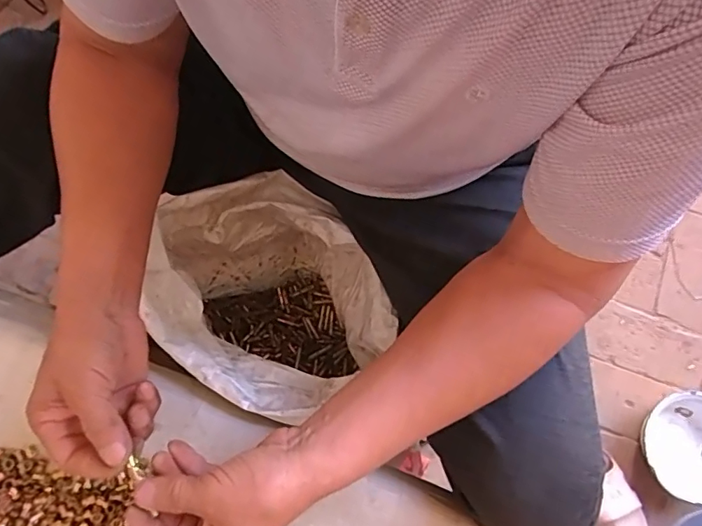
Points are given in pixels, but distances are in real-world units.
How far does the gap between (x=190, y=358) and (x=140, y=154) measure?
0.670 feet

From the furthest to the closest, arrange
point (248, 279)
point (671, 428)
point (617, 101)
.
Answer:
point (671, 428) > point (248, 279) > point (617, 101)

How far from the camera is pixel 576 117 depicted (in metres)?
0.260

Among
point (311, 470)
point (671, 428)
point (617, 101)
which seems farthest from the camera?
point (671, 428)

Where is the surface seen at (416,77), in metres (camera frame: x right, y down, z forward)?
(0.039, -0.111, 0.289)

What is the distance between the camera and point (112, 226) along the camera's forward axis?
396 millimetres

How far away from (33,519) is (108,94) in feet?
1.230

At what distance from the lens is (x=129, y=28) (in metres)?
0.364

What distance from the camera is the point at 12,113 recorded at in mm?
435

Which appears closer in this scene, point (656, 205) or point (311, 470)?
point (656, 205)

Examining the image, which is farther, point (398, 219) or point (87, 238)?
point (398, 219)

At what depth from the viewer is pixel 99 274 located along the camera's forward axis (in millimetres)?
385

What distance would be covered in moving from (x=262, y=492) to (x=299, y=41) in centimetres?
29.4

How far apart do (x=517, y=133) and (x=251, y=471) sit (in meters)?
0.284

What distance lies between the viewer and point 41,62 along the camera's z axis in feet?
1.465

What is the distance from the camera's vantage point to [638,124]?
0.768 ft

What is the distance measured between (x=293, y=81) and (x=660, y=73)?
0.756 feet

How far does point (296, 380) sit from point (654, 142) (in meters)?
0.377

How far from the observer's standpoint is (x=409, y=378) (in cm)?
35.1

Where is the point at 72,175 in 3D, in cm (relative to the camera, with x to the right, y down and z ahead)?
(-22.3, -7.0, 38.7)

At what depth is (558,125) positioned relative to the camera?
0.903 ft

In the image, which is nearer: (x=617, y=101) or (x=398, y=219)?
(x=617, y=101)

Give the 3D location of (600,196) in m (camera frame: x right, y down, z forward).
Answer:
(0.142, -0.038, 0.276)
